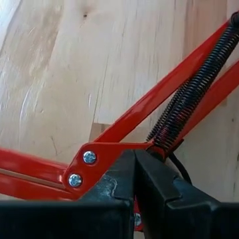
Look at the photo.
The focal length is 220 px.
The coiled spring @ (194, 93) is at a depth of 116 millimeters.
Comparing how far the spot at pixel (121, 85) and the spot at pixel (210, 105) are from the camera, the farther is the spot at pixel (121, 85).
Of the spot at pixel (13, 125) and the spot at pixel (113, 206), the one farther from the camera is the spot at pixel (13, 125).
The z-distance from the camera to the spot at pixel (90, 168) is 111 millimeters.
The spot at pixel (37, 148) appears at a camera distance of 152 millimeters.
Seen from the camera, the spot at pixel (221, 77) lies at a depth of 124 millimeters.
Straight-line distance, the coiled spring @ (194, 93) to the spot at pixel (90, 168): 68 millimeters.
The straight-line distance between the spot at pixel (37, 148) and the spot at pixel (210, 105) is 118 millimeters.
